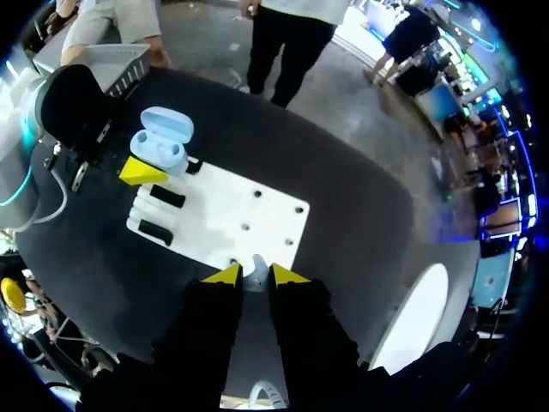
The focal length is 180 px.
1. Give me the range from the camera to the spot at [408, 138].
1444 mm
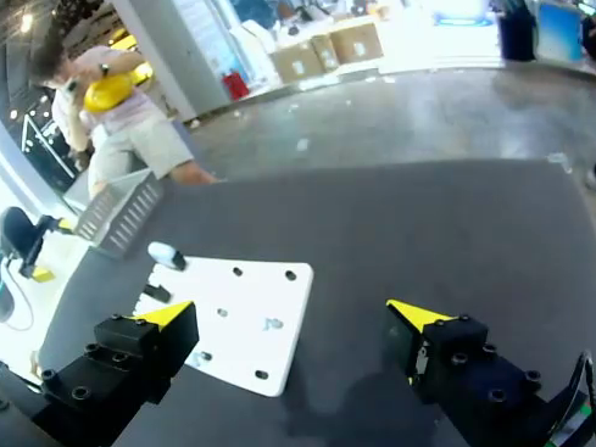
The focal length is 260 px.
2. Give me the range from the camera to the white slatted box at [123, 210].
493 mm
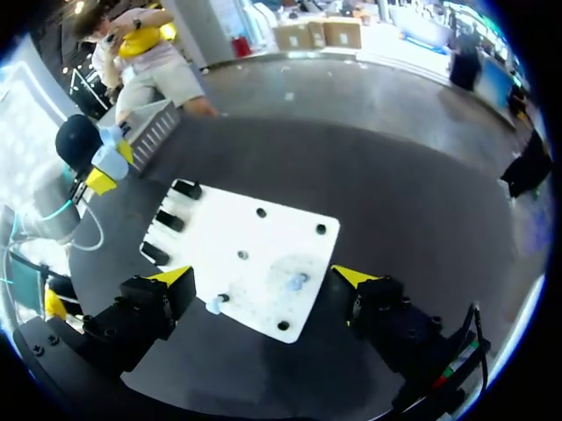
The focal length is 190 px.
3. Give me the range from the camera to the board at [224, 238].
244 mm
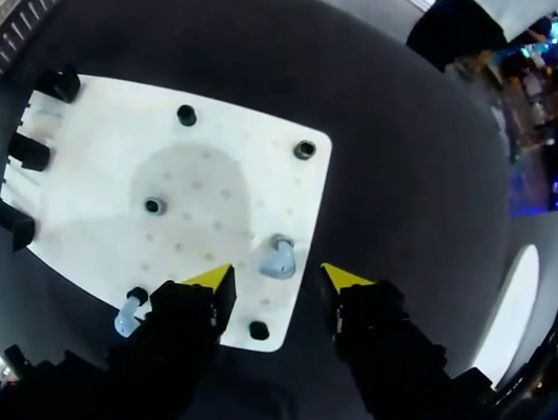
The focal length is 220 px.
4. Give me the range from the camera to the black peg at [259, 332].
122 mm
